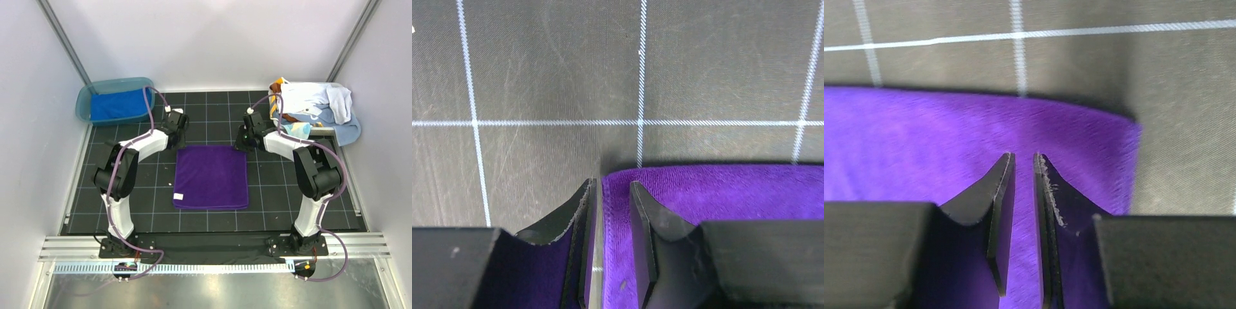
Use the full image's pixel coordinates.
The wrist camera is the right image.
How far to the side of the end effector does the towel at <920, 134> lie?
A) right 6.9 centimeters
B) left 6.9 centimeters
B
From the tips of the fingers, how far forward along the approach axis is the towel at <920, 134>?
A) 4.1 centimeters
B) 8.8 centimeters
A
